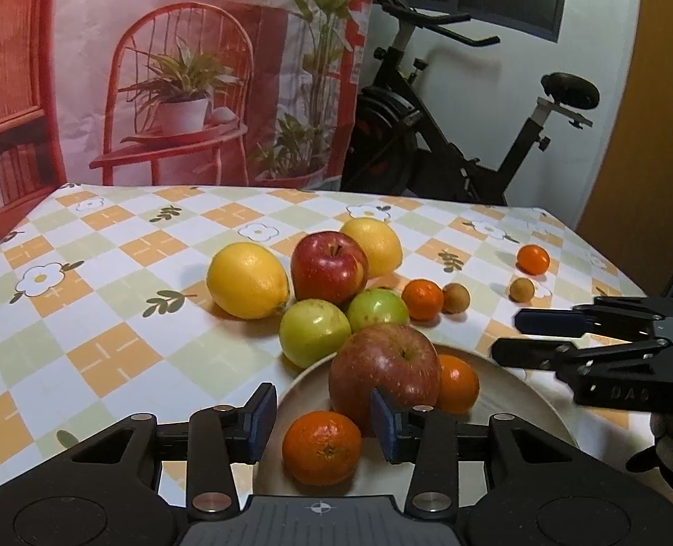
(1) Give me the range from the camera to the spot at (308,410).
Options: 0.204 meters | 0.430 meters | 0.097 meters
Solution: 0.204 meters
(2) How far off is the spot at (586,167) from whoever took this picture?
Options: 0.672 meters | 1.197 meters
Solution: 1.197 meters
(3) From where this photo was taken, how far away is the spot at (246,142)?
Options: 0.500 meters | 1.002 meters
Solution: 1.002 meters
